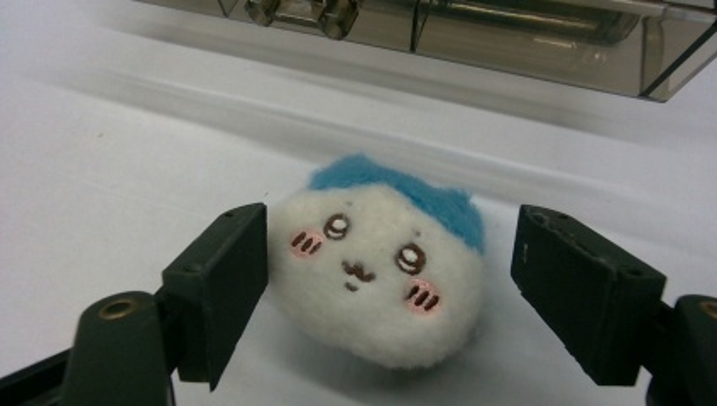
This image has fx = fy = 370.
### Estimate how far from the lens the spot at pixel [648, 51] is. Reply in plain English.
The spot at pixel [648, 51] appears at a camera distance of 9.7 cm.

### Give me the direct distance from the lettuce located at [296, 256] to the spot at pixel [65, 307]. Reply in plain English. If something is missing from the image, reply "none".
none

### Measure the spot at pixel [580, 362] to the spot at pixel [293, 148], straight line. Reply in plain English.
The 3D distance between the spot at pixel [580, 362] and the spot at pixel [293, 148] comes to 11.6 cm.

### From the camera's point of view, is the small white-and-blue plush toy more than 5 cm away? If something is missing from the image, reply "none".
Yes

